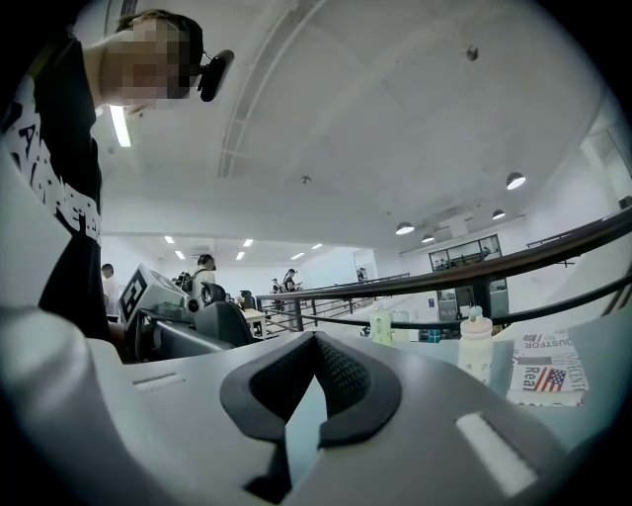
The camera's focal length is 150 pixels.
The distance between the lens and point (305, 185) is 3.6 m.
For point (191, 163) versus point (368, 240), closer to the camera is point (191, 163).
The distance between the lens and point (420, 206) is 4.5 m.
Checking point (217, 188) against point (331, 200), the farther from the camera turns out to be point (331, 200).
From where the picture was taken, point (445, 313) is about 5.5 m away.
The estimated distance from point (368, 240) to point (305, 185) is 2.9 m.
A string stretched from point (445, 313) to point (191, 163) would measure 10.2 m.
